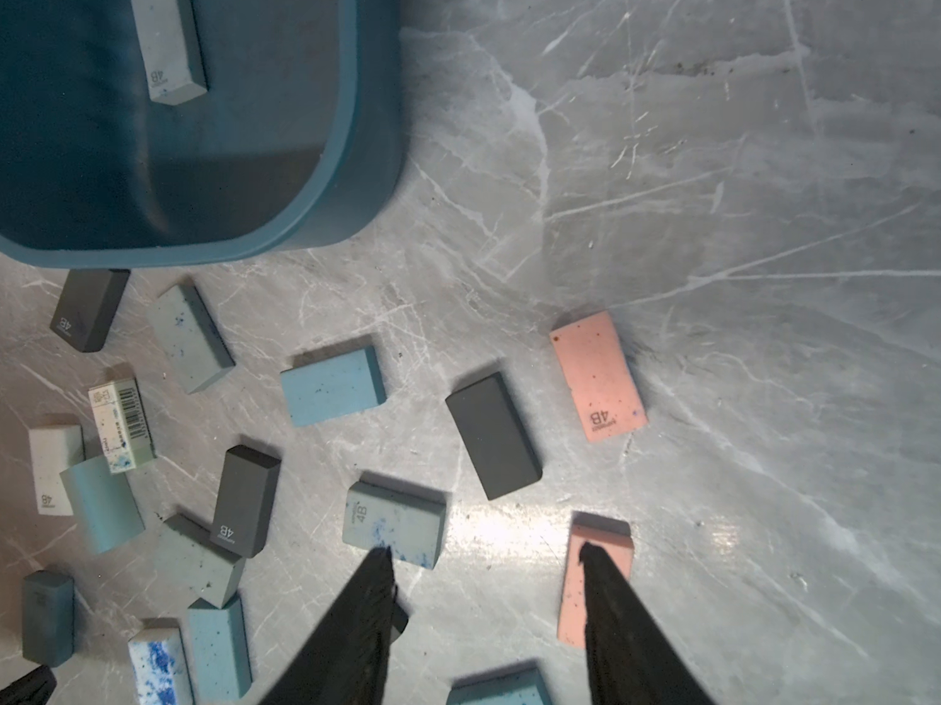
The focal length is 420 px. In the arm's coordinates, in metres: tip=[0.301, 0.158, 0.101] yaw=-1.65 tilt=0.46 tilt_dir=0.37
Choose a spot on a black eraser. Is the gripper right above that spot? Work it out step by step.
Black eraser: pixel (490, 428)
Spot straight below the gripper: (531, 451)
Error right in the picture ≈ -0.018 m
Error up in the picture ≈ 0.009 m
Picture right, in the arm's axes = (cos(yaw), sin(yaw)) = (cos(-1.65), sin(-1.65)) = (-0.079, -0.997)
Picture up, in the arm's axes = (-sin(yaw), cos(yaw)) = (0.997, -0.079)
Move = error right × picture right + error up × picture up = -0.018 × (-0.079, -0.997) + 0.009 × (0.997, -0.079) = (0.010, 0.017) m
Target = tip + move = (0.301, 0.158) + (0.010, 0.017) = (0.311, 0.175) m
Length of the move = √(0.010² + 0.017²) = 0.01972 m
Lined up (within 0.02 m)? 0.01972 < 0.02, so yes
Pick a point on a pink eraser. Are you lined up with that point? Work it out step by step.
Pink eraser: pixel (591, 360)
Spot straight below the gripper: (531, 451)
Error right in the picture ≈ 0.022 m
Error up in the picture ≈ 0.036 m
Picture right, in the arm's axes = (cos(yaw), sin(yaw)) = (cos(-1.65), sin(-1.65)) = (-0.079, -0.997)
Picture up, in the arm's axes = (-sin(yaw), cos(yaw)) = (0.997, -0.079)
Move = error right × picture right + error up × picture up = 0.022 × (-0.079, -0.997) + 0.036 × (0.997, -0.079) = (0.034, -0.025) m
Target = tip + move = (0.301, 0.158) + (0.034, -0.025) = (0.335, 0.133) m
Length of the move = √(0.034² + (-0.025)²) = 0.042 m
Lined up (within 0.02 m)? 0.042 ≥ 0.02, so no
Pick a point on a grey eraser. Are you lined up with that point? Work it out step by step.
Grey eraser: pixel (162, 11)
Spot straight below the gripper: (531, 451)
Error right in the picture ≈ -0.168 m
Error up in the picture ≈ 0.177 m
Picture right, in the arm's axes = (cos(yaw), sin(yaw)) = (cos(-1.65), sin(-1.65)) = (-0.079, -0.997)
Picture up, in the arm's axes = (-sin(yaw), cos(yaw)) = (0.997, -0.079)
Move = error right × picture right + error up × picture up = -0.168 × (-0.079, -0.997) + 0.177 × (0.997, -0.079) = (0.190, 0.154) m
Target = tip + move = (0.301, 0.158) + (0.190, 0.154) = (0.491, 0.312) m
Length of the move = √(0.190² + 0.154²) = 0.245 m
Lined up (within 0.02 m)? 0.245 ≥ 0.02, so no
